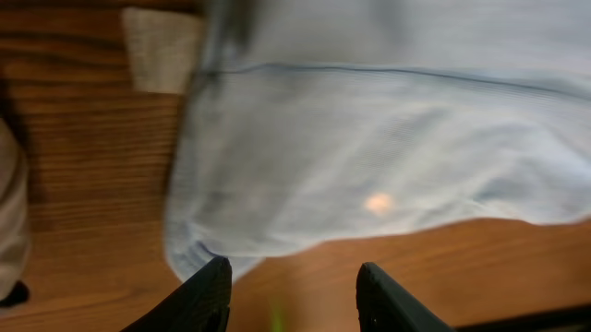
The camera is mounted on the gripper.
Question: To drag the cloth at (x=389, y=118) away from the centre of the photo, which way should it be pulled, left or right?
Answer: right

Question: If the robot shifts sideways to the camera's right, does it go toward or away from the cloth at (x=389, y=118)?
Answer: toward

